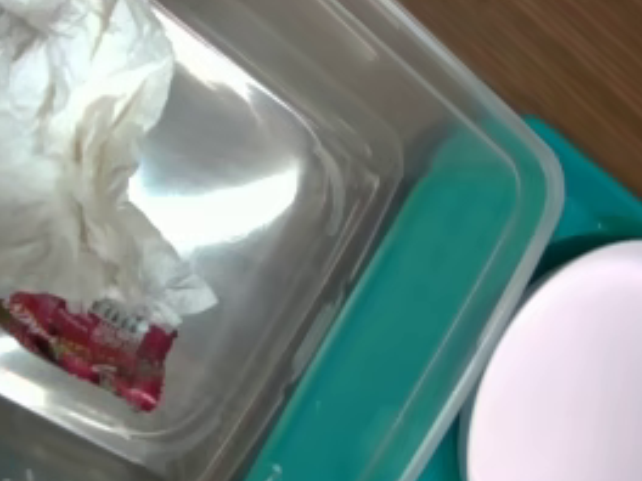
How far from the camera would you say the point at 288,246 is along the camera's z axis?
0.338 meters

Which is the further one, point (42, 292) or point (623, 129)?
point (623, 129)

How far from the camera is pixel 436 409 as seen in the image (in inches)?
10.20

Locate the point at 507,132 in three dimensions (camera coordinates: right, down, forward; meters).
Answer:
(0.058, -0.034, 0.261)

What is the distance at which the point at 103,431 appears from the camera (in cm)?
31.5

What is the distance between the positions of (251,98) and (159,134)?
4.1cm

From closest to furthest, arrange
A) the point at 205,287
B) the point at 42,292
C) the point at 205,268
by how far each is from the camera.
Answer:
the point at 42,292
the point at 205,287
the point at 205,268

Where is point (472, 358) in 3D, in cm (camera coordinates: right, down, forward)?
(4.9, 3.9, 26.0)

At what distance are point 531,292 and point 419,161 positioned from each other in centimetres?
8.6

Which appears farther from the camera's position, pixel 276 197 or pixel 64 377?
pixel 276 197

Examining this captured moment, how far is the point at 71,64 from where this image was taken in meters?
0.259

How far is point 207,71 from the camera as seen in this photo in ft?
1.035

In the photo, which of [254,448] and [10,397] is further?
[254,448]

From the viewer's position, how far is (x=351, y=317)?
0.345 meters

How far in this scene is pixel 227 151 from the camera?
12.70 inches

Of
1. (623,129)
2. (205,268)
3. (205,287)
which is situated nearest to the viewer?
(205,287)

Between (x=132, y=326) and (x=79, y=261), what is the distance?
0.032m

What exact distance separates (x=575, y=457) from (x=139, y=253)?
26.8cm

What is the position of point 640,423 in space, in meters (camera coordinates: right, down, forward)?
(0.171, 0.100, 0.437)

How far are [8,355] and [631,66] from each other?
330mm

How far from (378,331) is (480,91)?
126mm

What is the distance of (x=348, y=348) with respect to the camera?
1.131 feet

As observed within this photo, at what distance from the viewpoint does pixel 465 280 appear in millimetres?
286
